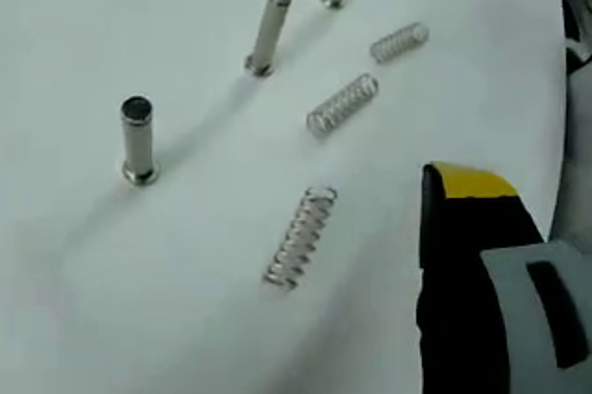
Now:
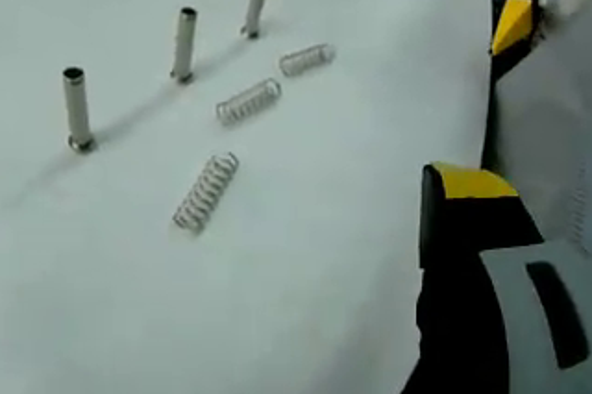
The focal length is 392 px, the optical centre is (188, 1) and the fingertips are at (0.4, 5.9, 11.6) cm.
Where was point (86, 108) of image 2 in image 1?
[149, 142]
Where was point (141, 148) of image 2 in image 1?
[218, 169]
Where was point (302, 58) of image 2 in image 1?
[395, 42]
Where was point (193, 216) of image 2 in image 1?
[288, 270]
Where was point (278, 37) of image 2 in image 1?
[360, 4]
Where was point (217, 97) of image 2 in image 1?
[305, 99]
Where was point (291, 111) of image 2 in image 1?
[388, 112]
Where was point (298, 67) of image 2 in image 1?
[391, 52]
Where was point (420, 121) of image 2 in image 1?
[516, 122]
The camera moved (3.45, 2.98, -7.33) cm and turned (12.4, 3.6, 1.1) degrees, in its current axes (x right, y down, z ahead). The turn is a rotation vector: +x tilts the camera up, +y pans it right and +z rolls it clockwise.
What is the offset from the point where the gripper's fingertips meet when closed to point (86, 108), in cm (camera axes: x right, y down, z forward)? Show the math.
Same point in image 1: (149, 142)
Lens distortion: small
Corrected for the turn = (149, 142) rotated by (-12.4, -3.6, -1.1) degrees = (122, 251)
Parallax in y = 251 - 108 = 143 px
Pixels from centre = 251 - 1 = 250 px
Depth = (focal length × move down - pixels from centre × move ahead) / parallax = (392 × 2.98 - 250 × (-7.33)) / 143 = (1168.16 - (-1832.5)) / 143 = 3000.66 / 143 = 21.0 cm
Right of the camera ≈ -5.8 cm
Down from the camera ≈ 6.0 cm
Offset = (right, down, depth) - fingertips = (-5.8, 6.0, 21.0) - (0.4, 5.9, 11.6) = (-6.2, 0.1, 9.4) cm
Between the fingers? no
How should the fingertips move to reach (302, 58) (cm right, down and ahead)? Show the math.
Same point in image 1: (395, 42)
Lens distortion: too large to triangulate
Depth ≈ 30.9 cm
Right of the camera ≈ 9.4 cm
Down from the camera ≈ 4.6 cm
Offset = (right, down, depth) - fingertips = (9.4, 4.6, 30.9) - (0.4, 5.9, 11.6) = (9.0, -1.3, 19.3) cm
Between the fingers? no
